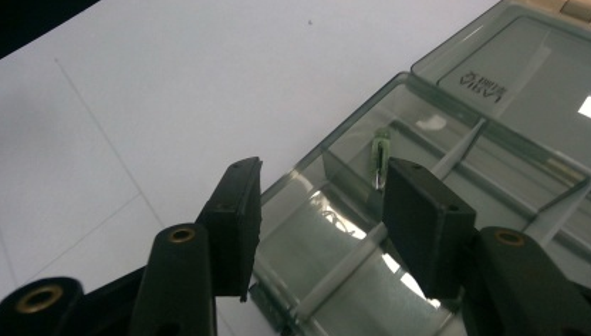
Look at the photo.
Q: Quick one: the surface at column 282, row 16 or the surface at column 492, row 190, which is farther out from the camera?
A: The surface at column 282, row 16
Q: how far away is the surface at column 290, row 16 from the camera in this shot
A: About 10.6 inches
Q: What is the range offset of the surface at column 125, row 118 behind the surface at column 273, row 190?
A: About 3.6 inches
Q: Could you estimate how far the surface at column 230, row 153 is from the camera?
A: About 8.4 inches
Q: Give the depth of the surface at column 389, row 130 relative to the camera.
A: About 7.9 inches
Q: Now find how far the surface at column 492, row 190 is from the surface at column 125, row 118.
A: About 10.3 inches
